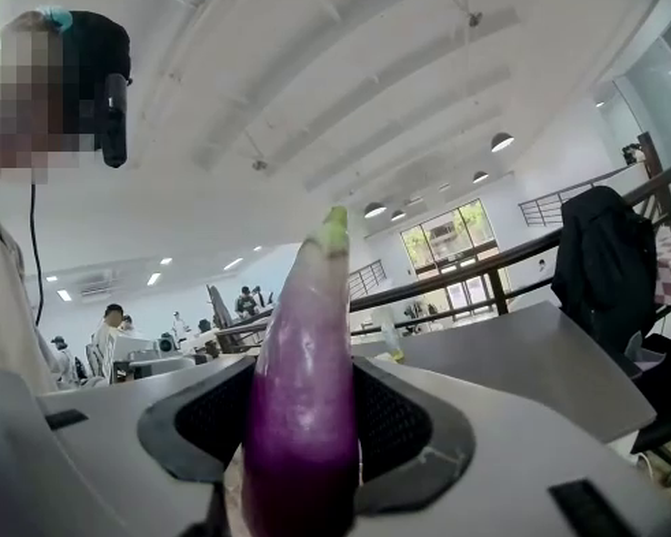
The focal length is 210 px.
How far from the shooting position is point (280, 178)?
4311 mm

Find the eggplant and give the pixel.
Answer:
[305,422]

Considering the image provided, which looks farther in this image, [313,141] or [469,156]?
[469,156]

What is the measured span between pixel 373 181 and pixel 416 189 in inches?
71.50

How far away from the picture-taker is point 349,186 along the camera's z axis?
18.070 ft

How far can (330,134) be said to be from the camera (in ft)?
11.324

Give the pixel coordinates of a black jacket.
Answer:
(604, 258)

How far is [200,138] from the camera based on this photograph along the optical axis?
2.200m

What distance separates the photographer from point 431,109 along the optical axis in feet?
11.343

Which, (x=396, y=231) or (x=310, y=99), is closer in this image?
(x=310, y=99)

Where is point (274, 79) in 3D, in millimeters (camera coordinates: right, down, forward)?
(-657, -2264, 1875)

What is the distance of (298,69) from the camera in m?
1.778

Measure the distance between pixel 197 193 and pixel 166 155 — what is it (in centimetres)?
76.1

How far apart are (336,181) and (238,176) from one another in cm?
255.2

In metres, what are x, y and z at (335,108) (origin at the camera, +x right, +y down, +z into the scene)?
(0.074, -2.597, 2.886)

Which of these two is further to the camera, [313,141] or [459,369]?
[313,141]

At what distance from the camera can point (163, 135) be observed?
1802 millimetres

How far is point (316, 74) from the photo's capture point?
6.846ft

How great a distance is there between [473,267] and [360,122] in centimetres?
356.8
